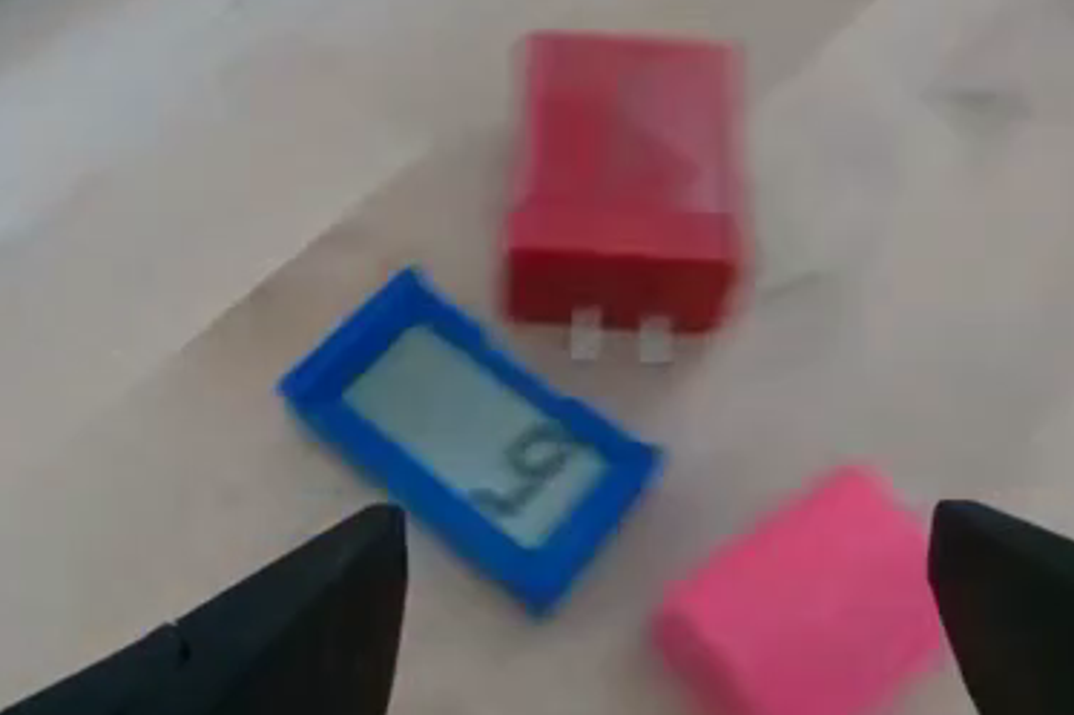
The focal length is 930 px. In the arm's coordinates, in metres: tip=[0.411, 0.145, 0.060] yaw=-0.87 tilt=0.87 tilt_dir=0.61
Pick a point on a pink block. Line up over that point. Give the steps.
Pink block: pixel (805, 618)
Where the gripper would land: (601, 653)
Gap right in the image ≈ 0.026 m
Gap up in the image ≈ -0.002 m
Image right, in the arm's axes = (cos(yaw), sin(yaw)) = (cos(-0.87), sin(-0.87)) = (0.645, -0.764)
Image up, in the arm's axes = (-sin(yaw), cos(yaw)) = (0.764, 0.645)
Move = gap right · image right + gap up · image up = 0.026 · (0.645, -0.764) + (-0.002) · (0.764, 0.645) = (0.015, -0.021) m
Goal = tip + move = (0.411, 0.145) + (0.015, -0.021) = (0.426, 0.124) m
Length of the move = √(0.015² + (-0.021)²) = 0.026 m
Lined up before moving (within 0.02 m)? 0.026 ≥ 0.02, so no
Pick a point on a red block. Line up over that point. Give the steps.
Red block: pixel (630, 173)
Where the gripper would land: (601, 653)
Gap right in the image ≈ 0.003 m
Gap up in the image ≈ 0.083 m
Image right, in the arm's axes = (cos(yaw), sin(yaw)) = (cos(-0.87), sin(-0.87)) = (0.645, -0.764)
Image up, in the arm's axes = (-sin(yaw), cos(yaw)) = (0.764, 0.645)
Move = gap right · image right + gap up · image up = 0.003 · (0.645, -0.764) + 0.083 · (0.764, 0.645) = (0.065, 0.051) m
Goal = tip + move = (0.411, 0.145) + (0.065, 0.051) = (0.476, 0.196) m
Length of the move = √(0.065² + 0.051²) = 0.083 m
Lined up before moving (within 0.02 m)? 0.083 ≥ 0.02, so no
